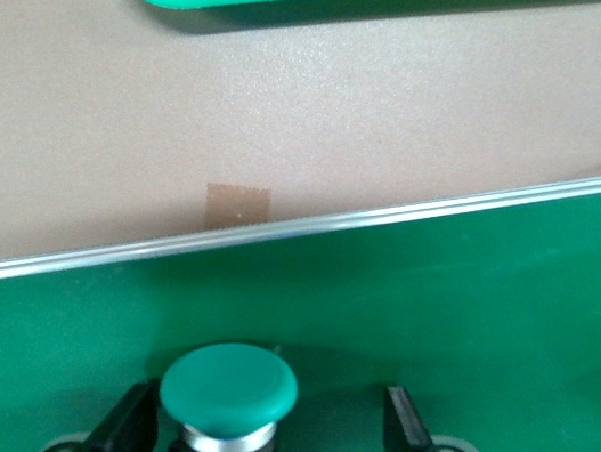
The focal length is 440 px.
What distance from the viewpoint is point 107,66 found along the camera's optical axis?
19.4 centimetres

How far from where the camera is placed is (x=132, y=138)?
7.86 inches

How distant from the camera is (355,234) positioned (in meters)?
0.135

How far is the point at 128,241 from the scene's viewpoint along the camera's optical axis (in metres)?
0.207

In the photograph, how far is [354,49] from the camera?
193mm

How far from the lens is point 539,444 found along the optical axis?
148 mm

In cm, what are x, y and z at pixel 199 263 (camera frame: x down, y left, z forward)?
(1.1, 3.1, 13.6)

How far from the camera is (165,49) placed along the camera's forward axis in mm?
193

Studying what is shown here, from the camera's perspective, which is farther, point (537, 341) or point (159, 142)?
point (159, 142)

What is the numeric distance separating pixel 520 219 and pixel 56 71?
196mm

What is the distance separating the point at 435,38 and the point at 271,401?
16.3cm

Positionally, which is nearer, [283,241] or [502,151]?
[283,241]

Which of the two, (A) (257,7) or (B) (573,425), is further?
(A) (257,7)

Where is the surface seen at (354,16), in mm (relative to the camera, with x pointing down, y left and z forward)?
(-90, -23, 191)

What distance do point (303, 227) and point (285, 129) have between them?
76 millimetres

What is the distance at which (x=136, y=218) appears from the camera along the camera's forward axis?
206 mm

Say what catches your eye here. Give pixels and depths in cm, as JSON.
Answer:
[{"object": "green button", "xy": [227, 392], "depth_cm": 12.2}]

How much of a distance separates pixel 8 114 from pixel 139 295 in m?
0.123
